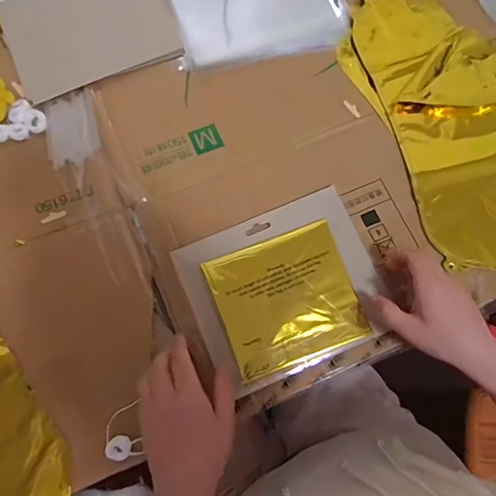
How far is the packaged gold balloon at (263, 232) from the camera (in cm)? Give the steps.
Endpoints: (191, 310), (360, 239)
Physical size ≈ 19.1 cm
Size in the image = √((360 − 191)² + (310 − 239)²) = 183 px
Focal length ≈ 450 px
Distance from the camera = focal length × physical size / size in the image = 450 × 19.1 / 183 = 47.0 cm
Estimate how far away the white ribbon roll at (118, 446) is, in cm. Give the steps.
Endpoints: (104, 448), (131, 448)
Physical size ≈ 2.5 cm
Size in the image = 131 − 104 = 27 px
Distance from the camera = focal length × physical size / size in the image = 450 × 2.5 / 27 = 41.7 cm
